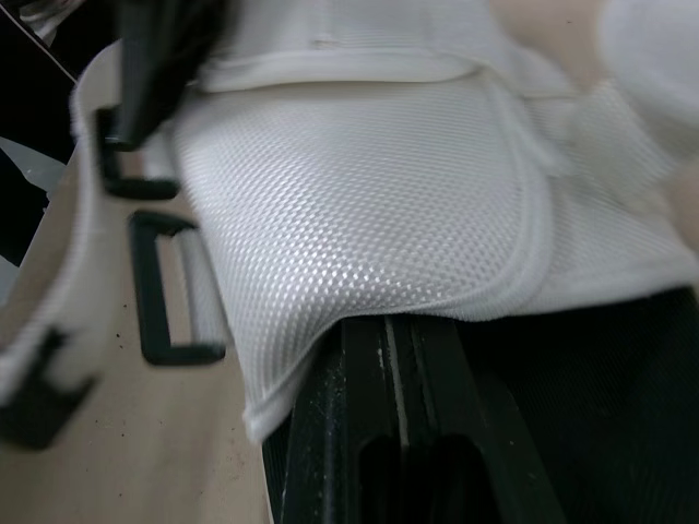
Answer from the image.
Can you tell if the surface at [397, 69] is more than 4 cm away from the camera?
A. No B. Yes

B

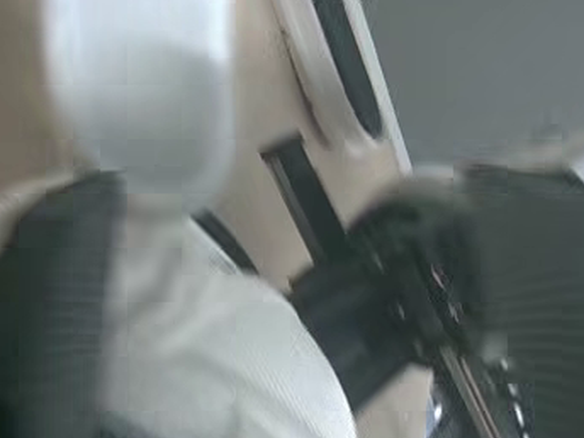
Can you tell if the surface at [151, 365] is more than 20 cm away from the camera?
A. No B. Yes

A

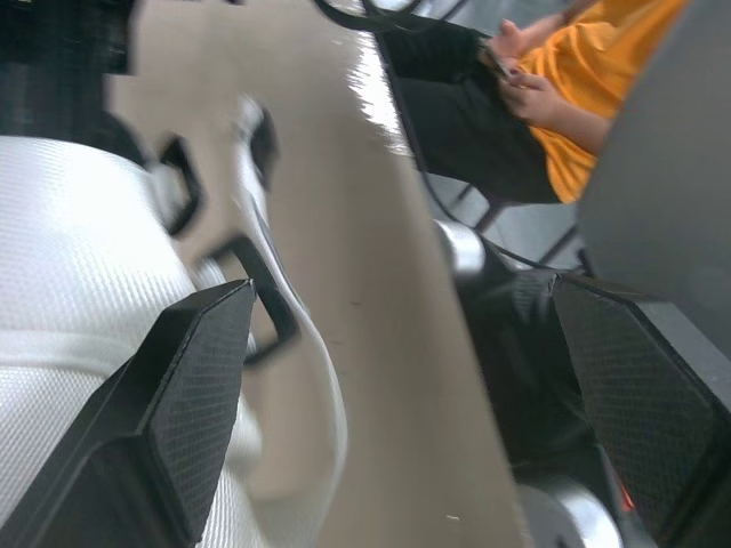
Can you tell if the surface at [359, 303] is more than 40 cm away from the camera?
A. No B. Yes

A

